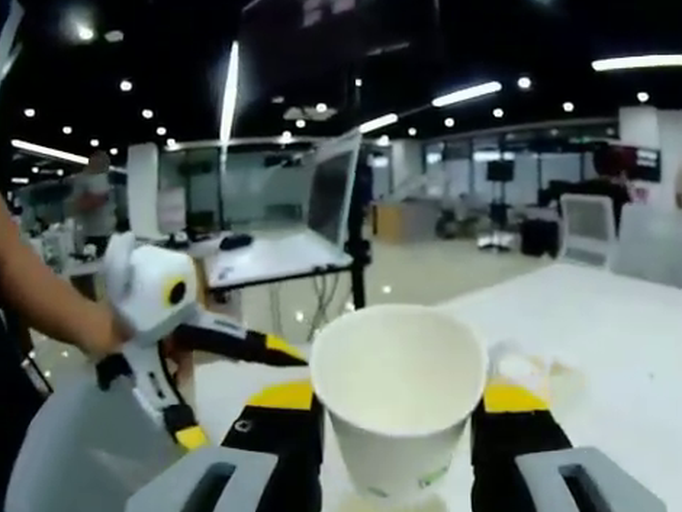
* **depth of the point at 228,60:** 3.229 metres
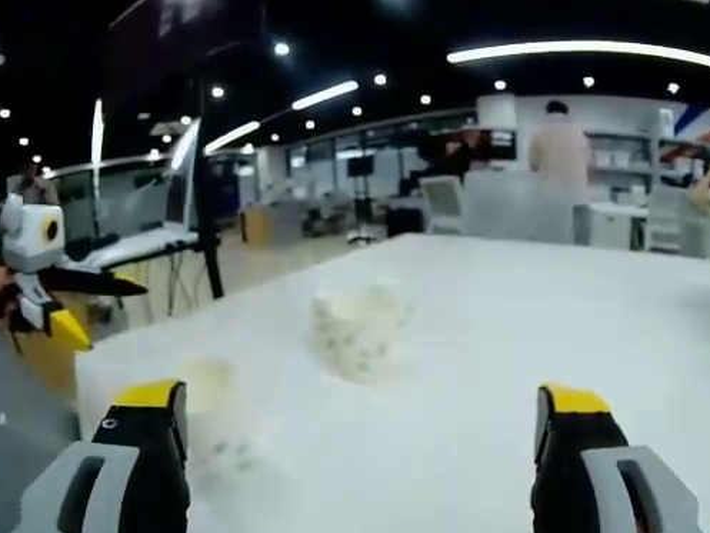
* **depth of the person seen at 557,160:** 1.761 metres
